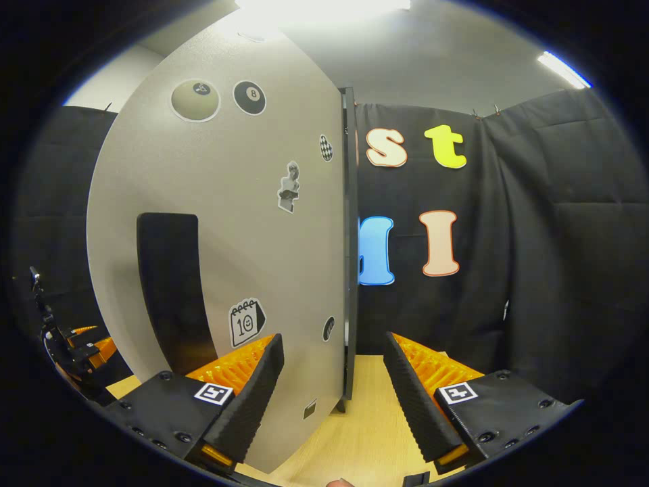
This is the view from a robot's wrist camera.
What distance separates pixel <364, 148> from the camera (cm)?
about 84.6 cm

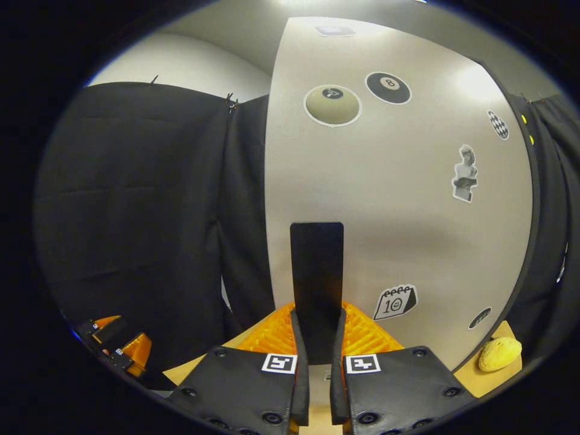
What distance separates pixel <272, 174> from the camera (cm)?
about 13.9 cm

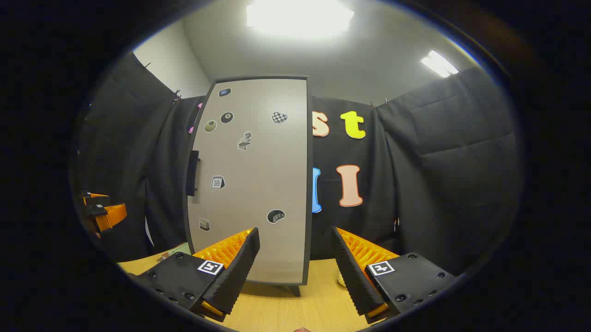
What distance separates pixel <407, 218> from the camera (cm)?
about 60.4 cm

